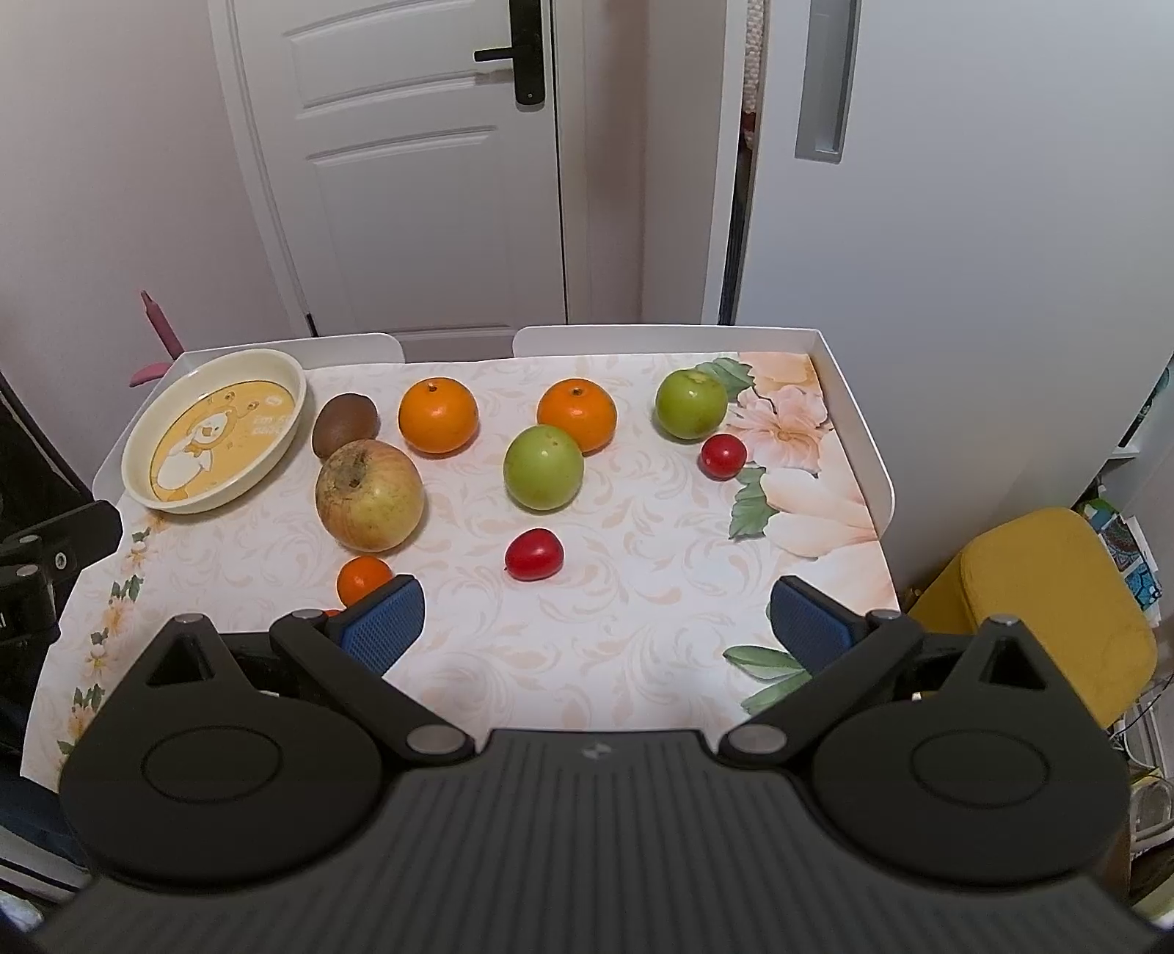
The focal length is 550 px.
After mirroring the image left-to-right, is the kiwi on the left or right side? right
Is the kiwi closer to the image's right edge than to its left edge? no
